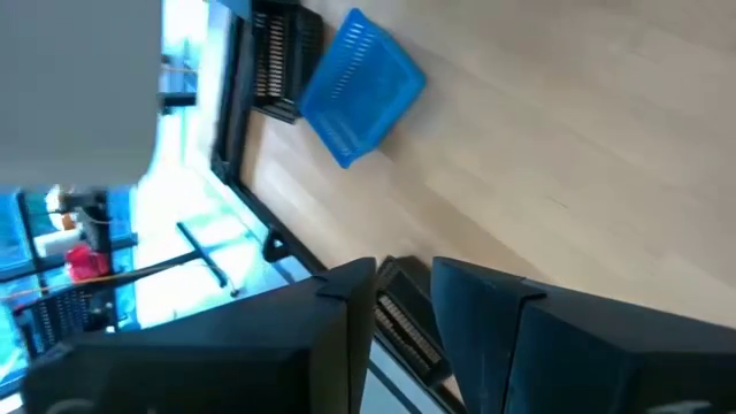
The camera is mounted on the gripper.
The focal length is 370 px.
In the gripper's frame of reference, is the blue basket at (366, 84) up or down from the jaws' axis, and how much?
Answer:
45 millimetres up
For the hand to aim right at the black basket at (405, 314), up or down according to its camera?
Answer:
Down
How far should the end effector advance along its axis to be level with the black basket at (405, 314)?
Answer:
356 millimetres
Along the gripper's forward direction, how far do the fingertips have left to the blue basket at (366, 84)?
Answer:
428 millimetres
Sideways adjustment for the blue basket at (366, 84)?
Answer:
19 millimetres to the left
